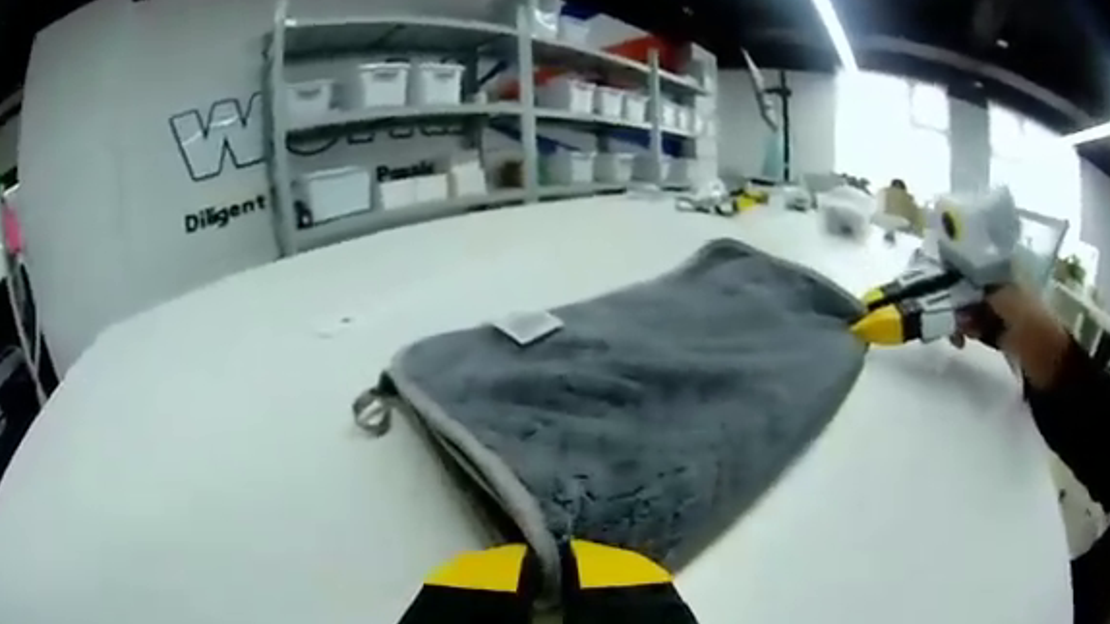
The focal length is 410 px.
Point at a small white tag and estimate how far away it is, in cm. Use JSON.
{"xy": [525, 327], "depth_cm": 23.7}
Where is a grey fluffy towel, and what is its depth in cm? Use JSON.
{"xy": [629, 431], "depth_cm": 16.2}
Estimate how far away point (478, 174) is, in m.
2.489
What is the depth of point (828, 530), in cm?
12.7
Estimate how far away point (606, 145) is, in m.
3.626
